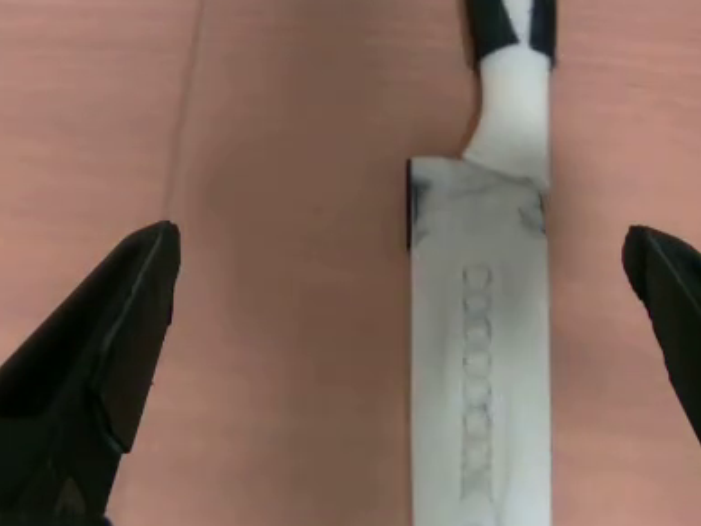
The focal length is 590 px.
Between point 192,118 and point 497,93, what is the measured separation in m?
0.12

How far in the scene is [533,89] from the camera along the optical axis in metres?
0.22

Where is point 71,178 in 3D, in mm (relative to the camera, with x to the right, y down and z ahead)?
(-110, -33, 231)

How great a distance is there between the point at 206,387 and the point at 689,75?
22.6cm

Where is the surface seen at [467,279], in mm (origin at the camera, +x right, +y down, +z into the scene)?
(40, 6, 202)

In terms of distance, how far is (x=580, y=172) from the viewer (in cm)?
22.5

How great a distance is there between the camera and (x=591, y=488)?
19.6 centimetres

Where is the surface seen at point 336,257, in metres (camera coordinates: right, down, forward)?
(-0.005, -0.002, 0.219)

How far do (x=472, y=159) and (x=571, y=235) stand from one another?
4.8 centimetres

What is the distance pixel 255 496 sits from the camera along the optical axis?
199 millimetres

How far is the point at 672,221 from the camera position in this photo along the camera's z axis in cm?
21.9

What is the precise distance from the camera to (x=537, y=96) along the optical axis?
21.9 cm

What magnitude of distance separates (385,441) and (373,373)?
0.078 ft

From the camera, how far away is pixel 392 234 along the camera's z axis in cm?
22.1

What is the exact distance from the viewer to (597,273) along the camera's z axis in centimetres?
21.5

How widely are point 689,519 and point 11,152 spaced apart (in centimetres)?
28.4

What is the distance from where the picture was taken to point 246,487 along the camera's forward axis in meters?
0.20

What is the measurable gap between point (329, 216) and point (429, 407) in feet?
0.26
